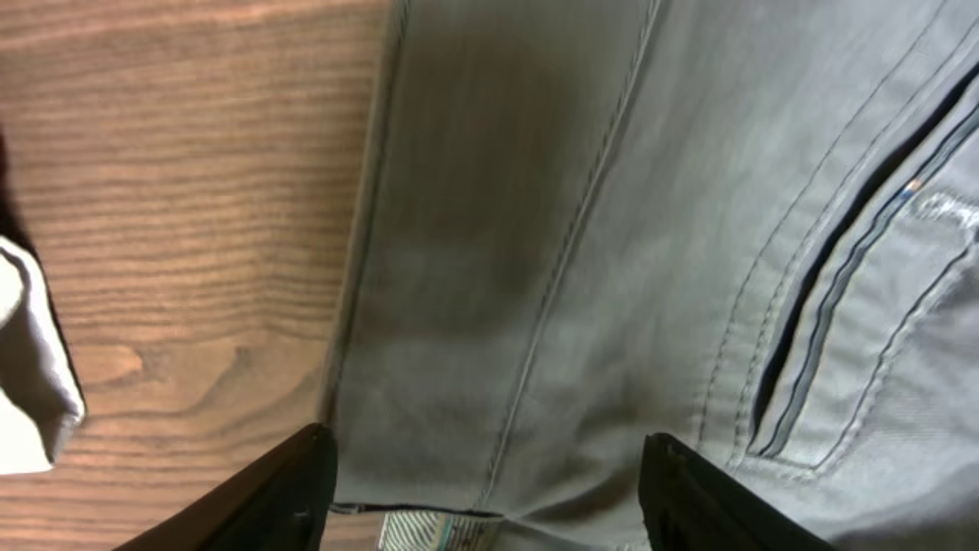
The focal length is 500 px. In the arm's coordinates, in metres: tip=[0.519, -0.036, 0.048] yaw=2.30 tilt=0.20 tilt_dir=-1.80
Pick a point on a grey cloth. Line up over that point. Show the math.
Grey cloth: at (647, 158)
Going straight down, the gripper lands at: (507, 345)
Gap right in the picture ≈ 0.033 m
Gap up in the picture ≈ 0.052 m
Picture right, in the arm's axes = (cos(yaw), sin(yaw)) = (cos(2.30), sin(2.30)) = (-0.666, 0.746)
Picture up, in the arm's axes = (-sin(yaw), cos(yaw)) = (-0.746, -0.666)
Move = gap right * picture right + gap up * picture up = 0.033 * (-0.666, 0.746) + 0.052 * (-0.746, -0.666) = (-0.061, -0.010) m
New position = tip + move = (0.519, -0.036) + (-0.061, -0.010) = (0.458, -0.046) m
Length of the move = sqrt((-0.061)^2 + (-0.010)^2) = 0.062 m
Lined up to begin with (within 0.02 m)? 0.062 >= 0.02, so no
